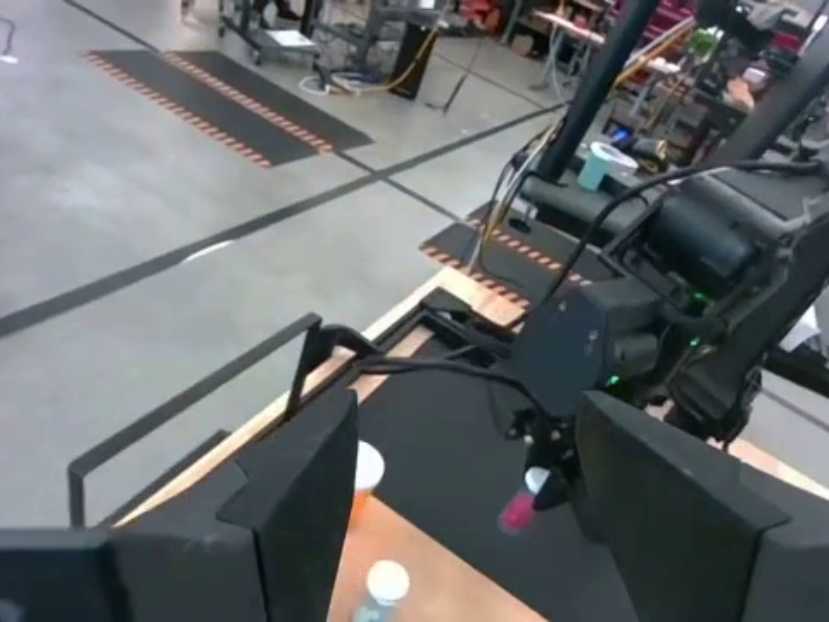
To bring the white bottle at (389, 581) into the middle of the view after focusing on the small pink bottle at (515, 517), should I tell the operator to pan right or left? left
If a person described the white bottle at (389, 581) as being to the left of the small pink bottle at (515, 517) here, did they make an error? no
